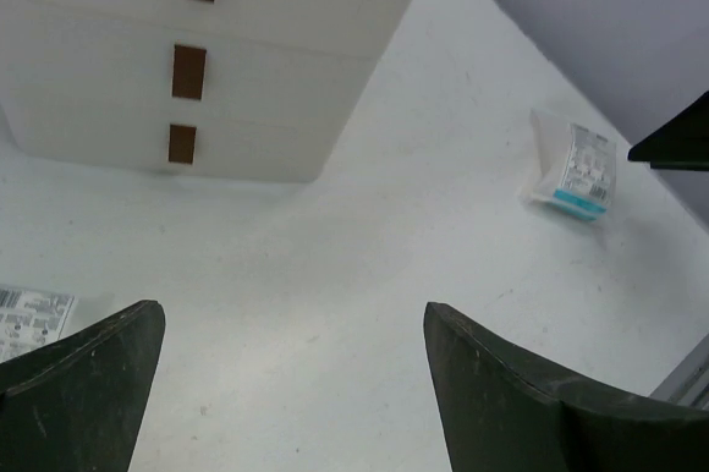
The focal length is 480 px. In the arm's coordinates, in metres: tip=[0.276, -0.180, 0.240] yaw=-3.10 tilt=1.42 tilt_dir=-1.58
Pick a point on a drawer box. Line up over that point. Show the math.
Drawer box: pixel (326, 6)
Going straight down, the gripper lands at: (209, 437)
Gap right in the image ≈ 0.025 m
Gap up in the image ≈ 0.219 m
Image right, in the arm's axes = (cos(yaw), sin(yaw)) = (cos(-3.10), sin(-3.10)) = (-0.999, -0.042)
Image up, in the arm's axes = (-sin(yaw), cos(yaw)) = (0.042, -0.999)
Move = gap right × image right + gap up × image up = 0.025 × (-0.999, -0.042) + 0.219 × (0.042, -0.999) = (-0.016, -0.220) m
New position = tip + move = (0.276, -0.180) + (-0.016, -0.220) = (0.260, -0.400) m
Length of the move = √((-0.016)² + (-0.220)²) = 0.221 m
Lined up to begin with (within 0.02 m)? 0.221 ≥ 0.02, so no
